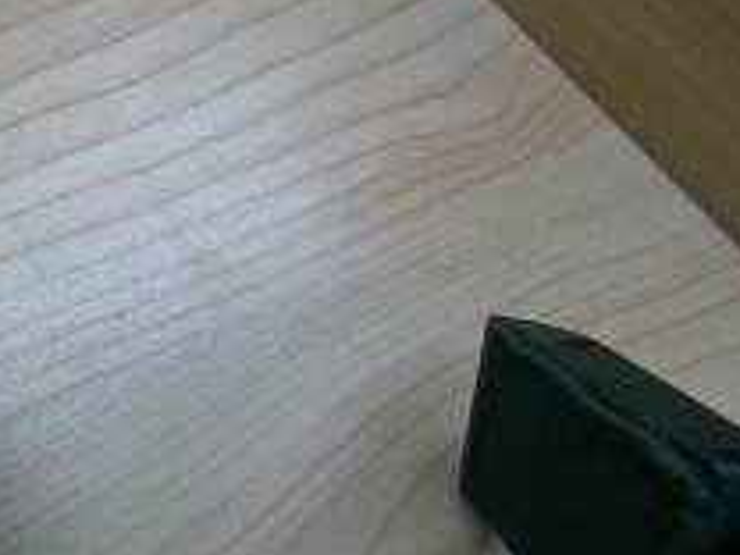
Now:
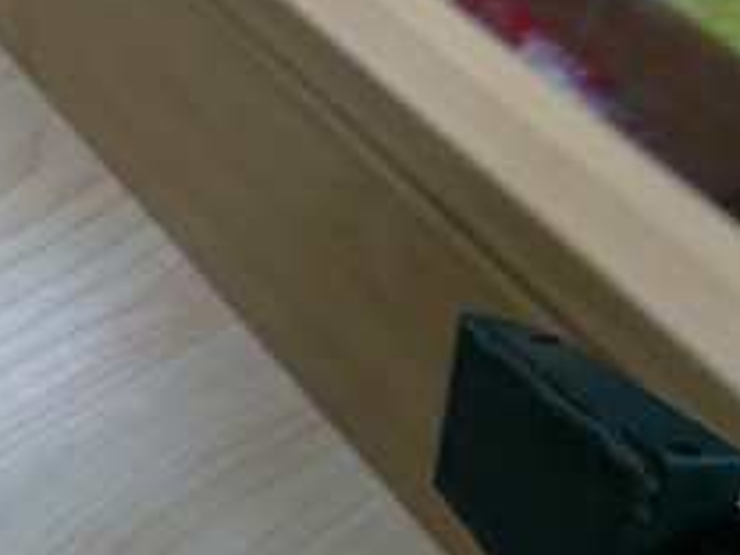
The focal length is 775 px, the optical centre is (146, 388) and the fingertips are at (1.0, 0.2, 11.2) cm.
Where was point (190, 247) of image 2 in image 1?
[525, 18]
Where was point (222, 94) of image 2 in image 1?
out of view
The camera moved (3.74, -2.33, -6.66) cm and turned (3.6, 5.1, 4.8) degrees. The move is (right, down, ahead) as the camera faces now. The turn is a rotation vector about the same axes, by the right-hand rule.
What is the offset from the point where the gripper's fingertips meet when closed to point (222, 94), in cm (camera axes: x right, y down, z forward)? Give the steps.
Match in image 1: out of view, so can't triangulate
Depth ≈ 15.9 cm
Right of the camera = (x − centre x) × depth / focal length = (222 − 146) × 15.9 / 775 = 1.6 cm
Down from the camera = (y − centre y) × depth / focal length = (94 − 388) × 15.9 / 775 = -6.0 cm
Offset = (right, down, depth) − fingertips = (1.6, -6.0, 15.9) − (1.0, 0.2, 11.2) = (0.6, -6.2, 4.7) cm
Would closing now pinch that exact spot? no
